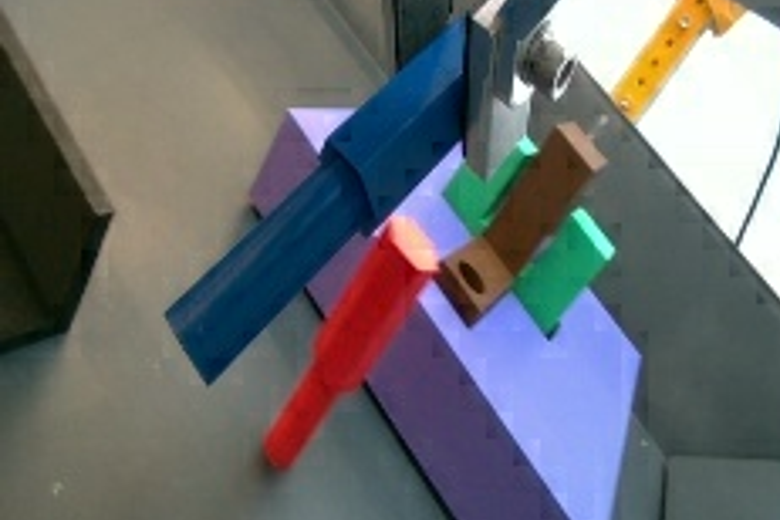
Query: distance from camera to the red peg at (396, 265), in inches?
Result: About 7.2 in.
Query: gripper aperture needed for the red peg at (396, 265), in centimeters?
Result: About 2.2 cm.
